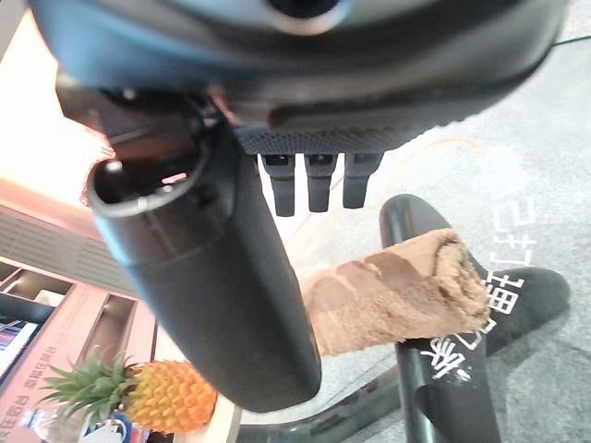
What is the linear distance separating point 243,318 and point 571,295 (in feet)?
1.863

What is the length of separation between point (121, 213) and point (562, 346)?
22.86 inches

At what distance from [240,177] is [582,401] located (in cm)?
55.4

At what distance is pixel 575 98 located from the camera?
1.845 feet

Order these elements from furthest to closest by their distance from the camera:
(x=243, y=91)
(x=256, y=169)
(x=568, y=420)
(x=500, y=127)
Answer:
(x=500, y=127) > (x=568, y=420) > (x=256, y=169) > (x=243, y=91)

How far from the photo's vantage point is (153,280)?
59 mm

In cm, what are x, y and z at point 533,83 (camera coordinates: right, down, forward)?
(56.5, -33.7, 65.4)

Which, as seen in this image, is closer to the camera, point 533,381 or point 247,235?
point 247,235

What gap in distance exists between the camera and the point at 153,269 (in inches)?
2.24

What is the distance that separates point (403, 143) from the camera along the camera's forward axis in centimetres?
7.5

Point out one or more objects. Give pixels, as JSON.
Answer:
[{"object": "cloth", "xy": [397, 296]}, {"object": "pineapple", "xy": [156, 397]}]

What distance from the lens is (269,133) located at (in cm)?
6.8

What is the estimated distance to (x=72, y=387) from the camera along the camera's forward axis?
369 millimetres

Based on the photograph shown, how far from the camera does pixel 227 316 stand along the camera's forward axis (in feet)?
0.224

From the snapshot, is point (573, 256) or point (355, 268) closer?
point (355, 268)

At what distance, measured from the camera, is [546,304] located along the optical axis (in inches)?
16.89

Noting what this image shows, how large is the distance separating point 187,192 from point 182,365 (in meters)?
0.458

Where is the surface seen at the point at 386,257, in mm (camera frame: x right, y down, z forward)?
(80, 25, 240)
